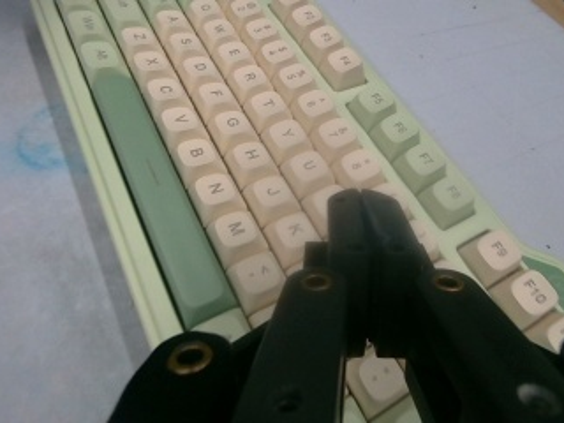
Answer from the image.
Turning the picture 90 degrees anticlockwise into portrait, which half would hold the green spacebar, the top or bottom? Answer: bottom
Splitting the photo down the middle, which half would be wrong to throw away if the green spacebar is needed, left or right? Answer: left
